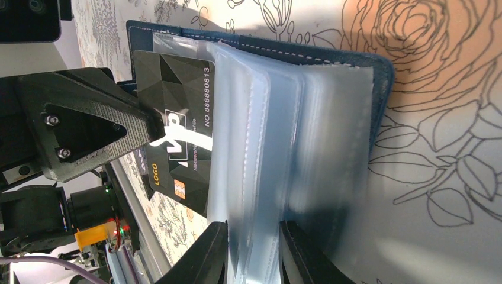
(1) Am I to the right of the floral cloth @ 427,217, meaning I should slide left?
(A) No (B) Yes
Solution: A
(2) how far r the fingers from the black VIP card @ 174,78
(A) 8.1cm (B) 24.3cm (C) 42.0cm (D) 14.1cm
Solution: A
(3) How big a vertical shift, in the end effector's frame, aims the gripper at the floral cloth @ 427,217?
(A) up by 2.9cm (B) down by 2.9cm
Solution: A
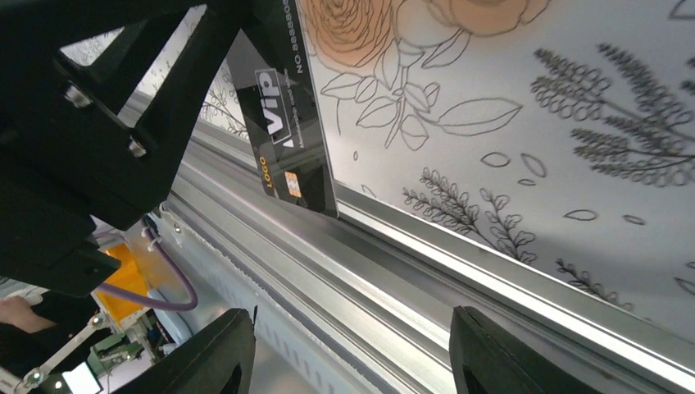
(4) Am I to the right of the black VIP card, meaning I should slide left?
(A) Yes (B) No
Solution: A
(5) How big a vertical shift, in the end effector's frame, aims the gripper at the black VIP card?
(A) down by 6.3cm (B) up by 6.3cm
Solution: B
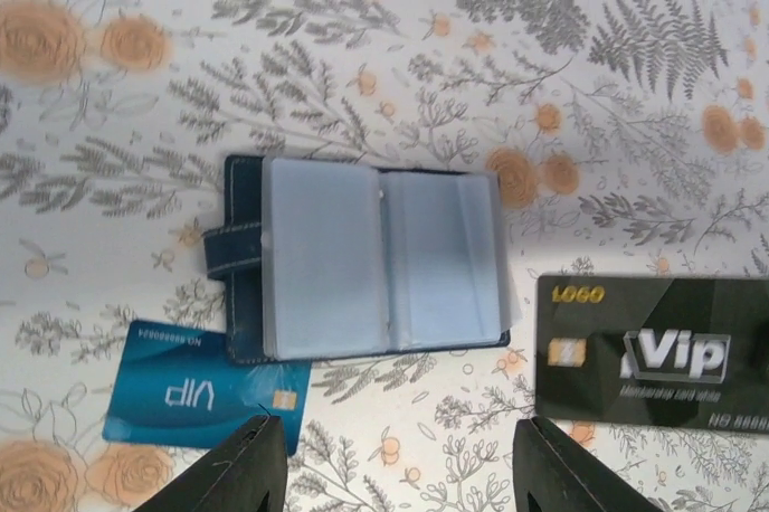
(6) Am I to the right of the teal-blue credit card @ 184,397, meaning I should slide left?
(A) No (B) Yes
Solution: B
